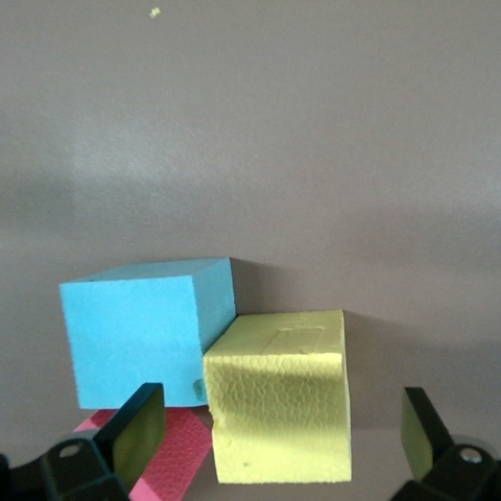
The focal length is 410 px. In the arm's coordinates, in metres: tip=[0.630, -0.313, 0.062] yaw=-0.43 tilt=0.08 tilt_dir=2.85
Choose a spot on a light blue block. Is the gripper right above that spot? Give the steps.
Light blue block: pixel (144, 323)
Spot straight below the gripper: (285, 402)
Gap right in the image ≈ -0.061 m
Gap up in the image ≈ 0.032 m
Image right, in the arm's axes = (cos(yaw), sin(yaw)) = (cos(-0.43), sin(-0.43)) = (0.909, -0.417)
Image up, in the arm's axes = (-sin(yaw), cos(yaw)) = (0.417, 0.909)
Move = gap right × image right + gap up × image up = -0.061 × (0.909, -0.417) + 0.032 × (0.417, 0.909) = (-0.042, 0.055) m
Target = tip + move = (0.630, -0.313) + (-0.042, 0.055) = (0.588, -0.258) m
Length of the move = √((-0.042)² + 0.055²) = 0.069 m
Lined up (within 0.02 m)? 0.069 ≥ 0.02, so no
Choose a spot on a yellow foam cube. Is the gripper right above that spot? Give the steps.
Yellow foam cube: pixel (275, 370)
Spot straight below the gripper: (285, 402)
Gap right in the image ≈ -0.004 m
Gap up in the image ≈ 0.015 m
Image right, in the arm's axes = (cos(yaw), sin(yaw)) = (cos(-0.43), sin(-0.43)) = (0.909, -0.417)
Image up, in the arm's axes = (-sin(yaw), cos(yaw)) = (0.417, 0.909)
Move = gap right × image right + gap up × image up = -0.004 × (0.909, -0.417) + 0.015 × (0.417, 0.909) = (0.003, 0.015) m
Target = tip + move = (0.630, -0.313) + (0.003, 0.015) = (0.633, -0.298) m
Length of the move = √(0.003² + 0.015²) = 0.015 m
Lined up (within 0.02 m)? 0.015 < 0.02, so yes
